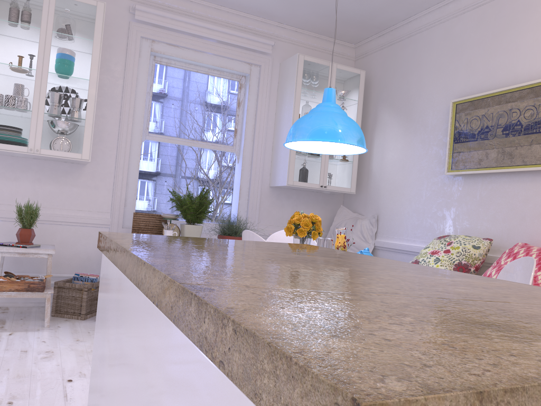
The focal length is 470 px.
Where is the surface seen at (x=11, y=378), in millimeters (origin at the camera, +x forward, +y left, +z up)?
(2346, 1298, -880)

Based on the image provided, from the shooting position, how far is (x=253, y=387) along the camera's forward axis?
0.31 m

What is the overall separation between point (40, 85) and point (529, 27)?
3682 millimetres

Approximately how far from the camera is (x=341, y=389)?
0.75 ft

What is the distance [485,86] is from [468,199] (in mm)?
894

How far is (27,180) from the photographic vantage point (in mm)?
3941

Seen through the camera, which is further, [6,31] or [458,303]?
[6,31]

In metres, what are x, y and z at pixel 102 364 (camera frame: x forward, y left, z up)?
(0.97, 0.35, -0.33)

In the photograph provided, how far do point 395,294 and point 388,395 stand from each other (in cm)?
36

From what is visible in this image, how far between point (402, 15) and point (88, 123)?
302cm

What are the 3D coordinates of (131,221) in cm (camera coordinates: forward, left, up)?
(435, 129, -17)

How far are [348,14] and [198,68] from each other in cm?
156

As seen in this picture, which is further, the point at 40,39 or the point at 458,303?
the point at 40,39

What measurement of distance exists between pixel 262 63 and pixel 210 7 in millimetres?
745

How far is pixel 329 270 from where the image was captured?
0.78m

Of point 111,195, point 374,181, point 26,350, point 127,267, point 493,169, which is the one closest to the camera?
point 127,267

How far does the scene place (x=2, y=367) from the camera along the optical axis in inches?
97.8

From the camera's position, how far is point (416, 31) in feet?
14.7

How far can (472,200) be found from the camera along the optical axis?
3721 mm

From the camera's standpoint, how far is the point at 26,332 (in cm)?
316

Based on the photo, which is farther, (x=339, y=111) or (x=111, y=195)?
(x=111, y=195)

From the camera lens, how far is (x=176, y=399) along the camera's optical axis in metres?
0.47

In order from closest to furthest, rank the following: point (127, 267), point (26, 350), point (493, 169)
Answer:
point (127, 267)
point (26, 350)
point (493, 169)
